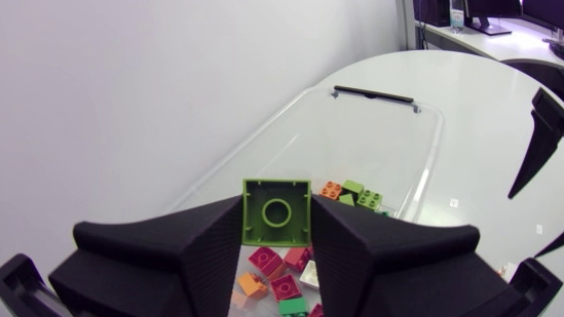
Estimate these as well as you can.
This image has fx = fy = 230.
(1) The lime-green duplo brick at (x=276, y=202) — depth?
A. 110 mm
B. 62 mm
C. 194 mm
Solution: A
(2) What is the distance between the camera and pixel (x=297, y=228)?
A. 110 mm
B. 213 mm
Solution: A
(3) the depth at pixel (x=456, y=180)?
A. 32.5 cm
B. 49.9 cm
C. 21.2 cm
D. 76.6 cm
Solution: A
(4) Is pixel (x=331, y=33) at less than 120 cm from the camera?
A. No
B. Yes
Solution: B
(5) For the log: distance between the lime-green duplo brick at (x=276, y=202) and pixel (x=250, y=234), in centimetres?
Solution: 2.1 cm
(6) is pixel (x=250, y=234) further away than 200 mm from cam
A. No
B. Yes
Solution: A
